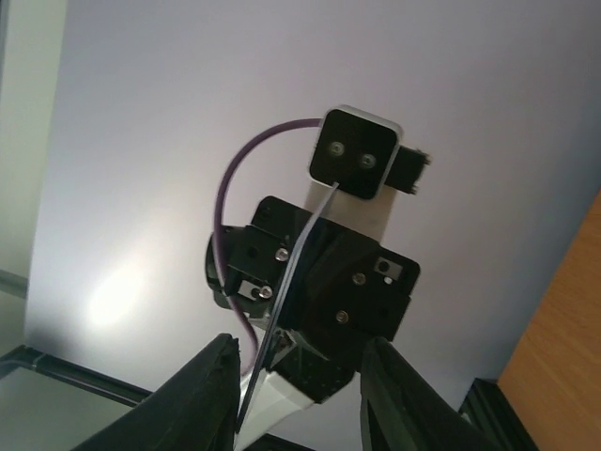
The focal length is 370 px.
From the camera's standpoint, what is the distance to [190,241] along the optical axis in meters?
0.706

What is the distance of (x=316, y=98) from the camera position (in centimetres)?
61.8

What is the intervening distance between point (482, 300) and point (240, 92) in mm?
562

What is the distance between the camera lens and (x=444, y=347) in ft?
2.248

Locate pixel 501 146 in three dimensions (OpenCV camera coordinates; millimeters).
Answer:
(329, -127, 595)

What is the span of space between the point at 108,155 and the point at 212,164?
20.8 cm

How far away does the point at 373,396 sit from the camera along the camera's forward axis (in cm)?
7.9

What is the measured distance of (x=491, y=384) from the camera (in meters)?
0.639

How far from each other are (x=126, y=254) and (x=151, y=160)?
0.200 m

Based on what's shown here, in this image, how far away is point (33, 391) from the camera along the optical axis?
30.81 inches

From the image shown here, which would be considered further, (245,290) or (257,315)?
(245,290)

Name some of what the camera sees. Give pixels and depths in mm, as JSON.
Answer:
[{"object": "card", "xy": [293, 268], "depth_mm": 145}]

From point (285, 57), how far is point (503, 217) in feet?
1.492

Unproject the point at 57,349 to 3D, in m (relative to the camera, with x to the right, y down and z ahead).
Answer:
(-0.546, 0.284, 0.818)

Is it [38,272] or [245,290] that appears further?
[38,272]

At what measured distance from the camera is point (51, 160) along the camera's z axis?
716mm

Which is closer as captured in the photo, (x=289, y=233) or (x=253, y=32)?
(x=289, y=233)

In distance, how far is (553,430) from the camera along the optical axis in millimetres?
461
